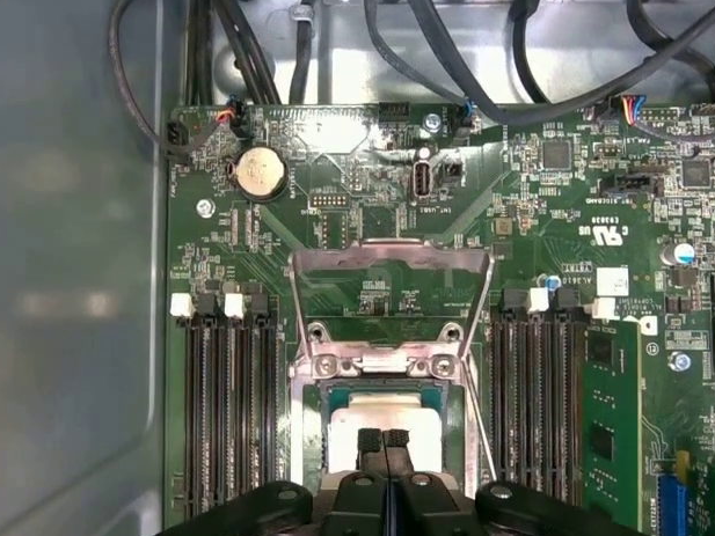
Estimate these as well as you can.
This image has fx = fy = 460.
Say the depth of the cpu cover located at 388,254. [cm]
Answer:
18.7 cm
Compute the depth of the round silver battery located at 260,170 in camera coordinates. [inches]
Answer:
7.3 in
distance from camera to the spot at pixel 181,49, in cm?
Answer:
20.7 cm
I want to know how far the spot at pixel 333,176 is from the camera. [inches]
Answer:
7.5 in
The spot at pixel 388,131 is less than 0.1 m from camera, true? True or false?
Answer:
false
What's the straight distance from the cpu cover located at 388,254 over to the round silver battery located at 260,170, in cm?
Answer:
6.2 cm
